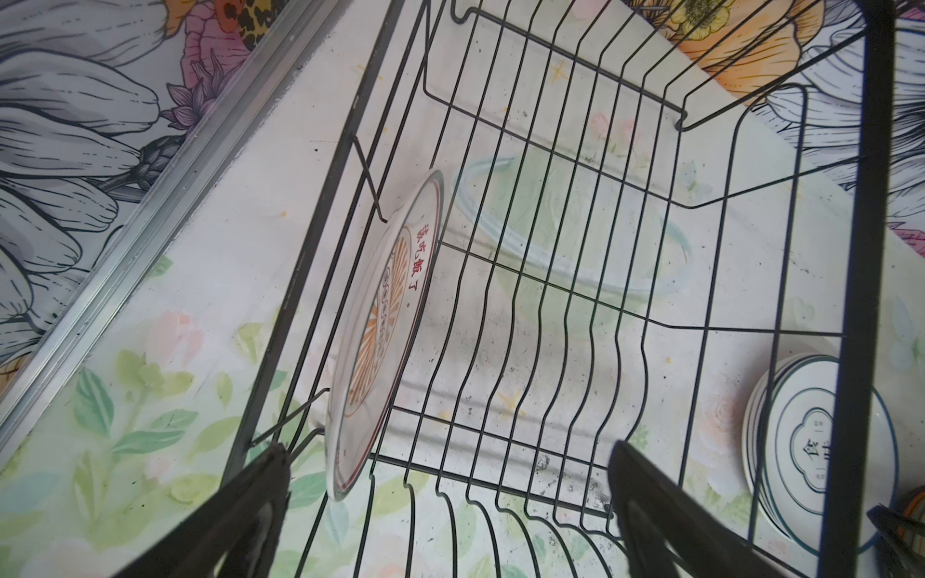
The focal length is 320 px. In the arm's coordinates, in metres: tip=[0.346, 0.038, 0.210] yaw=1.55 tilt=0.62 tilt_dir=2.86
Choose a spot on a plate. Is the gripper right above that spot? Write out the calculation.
Plate: pixel (798, 438)
Where the gripper would land: (406, 372)
Offset right in the picture ≈ 0.401 m
Offset up in the picture ≈ -0.071 m
Picture right, in the arm's axes = (cos(yaw), sin(yaw)) = (cos(1.55), sin(1.55)) = (0.021, 1.000)
Picture up, in the arm's axes = (-sin(yaw), cos(yaw)) = (-1.000, 0.021)
Move = offset right × picture right + offset up × picture up = 0.401 × (0.021, 1.000) + (-0.071) × (-1.000, 0.021) = (0.079, 0.400) m
Target = tip + move = (0.346, 0.038) + (0.079, 0.400) = (0.425, 0.438) m
Distance to move = √(0.079² + 0.400²) = 0.408 m
Lined up (within 0.02 m)? 0.408 ≥ 0.02, so no
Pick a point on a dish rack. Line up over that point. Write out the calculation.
Dish rack: pixel (512, 462)
Where the gripper would land: (406, 372)
Offset right in the picture ≈ 0.098 m
Offset up in the picture ≈ -0.078 m
Picture right, in the arm's axes = (cos(yaw), sin(yaw)) = (cos(1.55), sin(1.55)) = (0.021, 1.000)
Picture up, in the arm's axes = (-sin(yaw), cos(yaw)) = (-1.000, 0.021)
Move = offset right × picture right + offset up × picture up = 0.098 × (0.021, 1.000) + (-0.078) × (-1.000, 0.021) = (0.080, 0.096) m
Target = tip + move = (0.346, 0.038) + (0.080, 0.096) = (0.426, 0.134) m
Distance to move = √(0.080² + 0.096²) = 0.125 m
Lined up already (within 0.02 m)? 0.125 ≥ 0.02, so no
